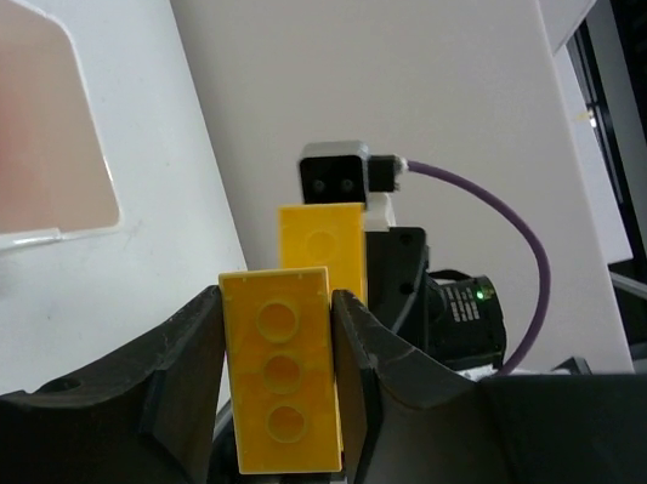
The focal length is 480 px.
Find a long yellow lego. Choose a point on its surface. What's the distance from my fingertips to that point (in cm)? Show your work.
Where the fingertips would meet: pixel (286, 297), depth ≈ 14.9 cm
Long yellow lego: pixel (276, 311), depth ≈ 13.5 cm
Ahead = object depth - fingertip depth = 13.5 - 14.9 = -1.4 cm
Right of the fingertips ≈ -0.2 cm
Down from the fingertips ≈ 0.2 cm
Total distance = √(ahead² + right² + down²) = √((-1.4)² + (-0.2)² + 0.2²) = 1.4 cm
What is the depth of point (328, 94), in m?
0.76
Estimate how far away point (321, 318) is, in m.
0.14
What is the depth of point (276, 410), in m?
0.14
